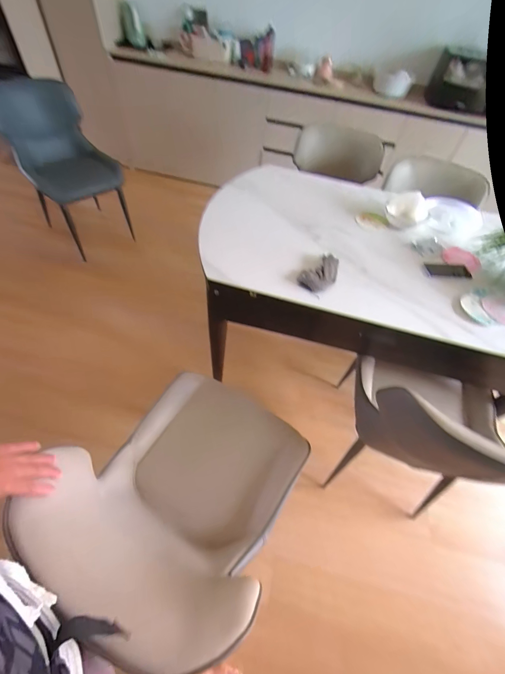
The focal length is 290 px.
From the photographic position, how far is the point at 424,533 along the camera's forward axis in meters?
1.129

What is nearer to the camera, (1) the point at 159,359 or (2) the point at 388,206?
(2) the point at 388,206

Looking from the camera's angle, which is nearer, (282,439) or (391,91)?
(282,439)

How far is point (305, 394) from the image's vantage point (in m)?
1.517

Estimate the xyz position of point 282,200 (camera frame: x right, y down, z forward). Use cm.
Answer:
(12.9, -57.9, 125.7)

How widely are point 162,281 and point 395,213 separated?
1492mm

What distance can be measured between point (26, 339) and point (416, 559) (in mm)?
1918

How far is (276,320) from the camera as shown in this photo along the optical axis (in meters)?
0.925

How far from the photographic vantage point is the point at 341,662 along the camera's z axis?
3.037 ft

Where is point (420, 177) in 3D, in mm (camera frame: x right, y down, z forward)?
(798, -757, 1404)

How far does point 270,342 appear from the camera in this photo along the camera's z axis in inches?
62.14

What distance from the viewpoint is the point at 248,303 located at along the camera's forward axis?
89.5cm

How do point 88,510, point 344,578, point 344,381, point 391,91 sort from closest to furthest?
point 88,510
point 344,578
point 344,381
point 391,91

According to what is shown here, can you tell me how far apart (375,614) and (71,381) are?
4.948 feet

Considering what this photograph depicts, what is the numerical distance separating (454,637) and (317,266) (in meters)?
1.281

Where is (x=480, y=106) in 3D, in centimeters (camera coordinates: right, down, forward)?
(143.5, -144.6, 185.4)

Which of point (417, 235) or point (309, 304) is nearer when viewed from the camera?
point (309, 304)

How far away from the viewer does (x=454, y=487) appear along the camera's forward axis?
120.1 centimetres

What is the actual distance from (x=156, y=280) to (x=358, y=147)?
145.1 cm

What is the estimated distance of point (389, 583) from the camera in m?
1.026

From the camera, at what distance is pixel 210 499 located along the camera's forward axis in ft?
2.777

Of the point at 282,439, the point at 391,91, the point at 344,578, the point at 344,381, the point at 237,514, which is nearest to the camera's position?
the point at 237,514

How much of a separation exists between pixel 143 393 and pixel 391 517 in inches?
47.13
